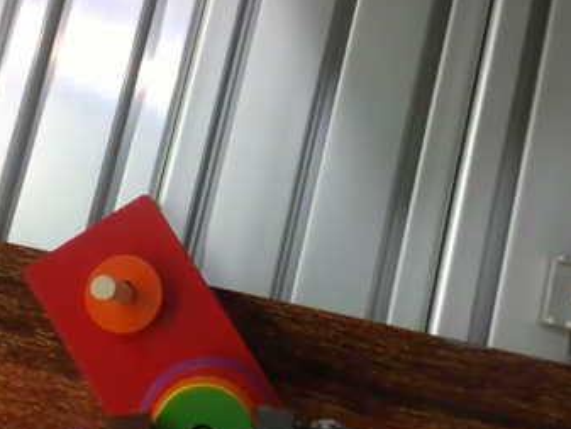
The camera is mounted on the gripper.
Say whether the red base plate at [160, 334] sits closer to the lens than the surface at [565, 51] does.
yes
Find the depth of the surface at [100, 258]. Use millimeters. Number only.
289
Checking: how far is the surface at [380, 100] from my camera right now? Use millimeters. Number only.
324
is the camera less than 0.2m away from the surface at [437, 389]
no
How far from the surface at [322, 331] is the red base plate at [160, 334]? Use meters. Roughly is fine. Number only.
0.07
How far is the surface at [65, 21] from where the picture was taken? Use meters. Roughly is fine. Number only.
0.32
